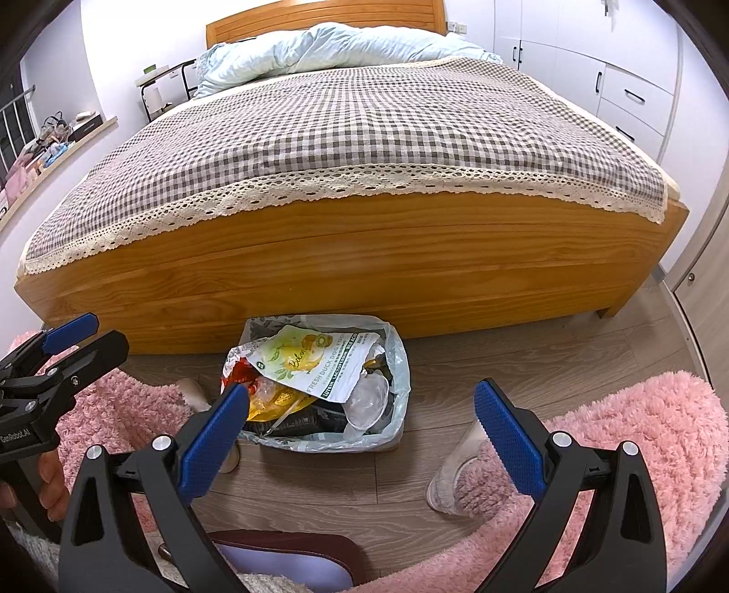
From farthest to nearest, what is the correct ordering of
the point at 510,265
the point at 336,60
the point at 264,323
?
the point at 336,60
the point at 264,323
the point at 510,265

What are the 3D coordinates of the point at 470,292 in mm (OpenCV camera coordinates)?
(182, -15, 451)

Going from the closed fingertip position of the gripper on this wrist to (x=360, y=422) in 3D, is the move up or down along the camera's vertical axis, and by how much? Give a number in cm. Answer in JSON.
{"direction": "down", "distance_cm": 12.0}

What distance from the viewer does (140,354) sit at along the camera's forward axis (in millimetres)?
625

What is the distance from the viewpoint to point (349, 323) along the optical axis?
0.442 m

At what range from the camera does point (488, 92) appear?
0.452m

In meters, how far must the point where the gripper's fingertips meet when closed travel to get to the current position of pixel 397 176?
0.225

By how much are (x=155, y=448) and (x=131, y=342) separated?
0.682 meters

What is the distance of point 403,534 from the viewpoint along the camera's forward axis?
0.379 meters

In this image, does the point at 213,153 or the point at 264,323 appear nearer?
the point at 213,153

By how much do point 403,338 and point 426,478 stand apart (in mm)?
287

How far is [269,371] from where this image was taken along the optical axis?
0.381 meters

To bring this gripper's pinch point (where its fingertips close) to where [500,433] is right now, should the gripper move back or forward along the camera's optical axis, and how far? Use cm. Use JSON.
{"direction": "back", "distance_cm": 4.0}

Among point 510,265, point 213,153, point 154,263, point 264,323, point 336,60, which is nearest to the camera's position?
point 213,153

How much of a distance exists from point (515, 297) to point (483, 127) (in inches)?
12.54

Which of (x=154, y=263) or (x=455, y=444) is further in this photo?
(x=455, y=444)

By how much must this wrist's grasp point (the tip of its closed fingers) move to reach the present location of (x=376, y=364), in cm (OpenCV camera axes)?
(1.8, 5.4, 26.6)

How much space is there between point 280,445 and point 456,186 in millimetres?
384

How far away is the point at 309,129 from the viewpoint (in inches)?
10.45

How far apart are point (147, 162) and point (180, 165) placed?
0.123 meters

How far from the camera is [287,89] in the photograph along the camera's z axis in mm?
543

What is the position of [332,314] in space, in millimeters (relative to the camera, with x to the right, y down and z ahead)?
(-51, 21, 469)

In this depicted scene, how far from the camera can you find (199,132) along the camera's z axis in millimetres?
338

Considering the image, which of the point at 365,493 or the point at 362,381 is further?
the point at 365,493

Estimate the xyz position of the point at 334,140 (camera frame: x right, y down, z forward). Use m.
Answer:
(-0.030, -0.168, 0.259)

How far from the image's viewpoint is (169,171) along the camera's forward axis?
0.874 ft

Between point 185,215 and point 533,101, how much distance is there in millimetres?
713
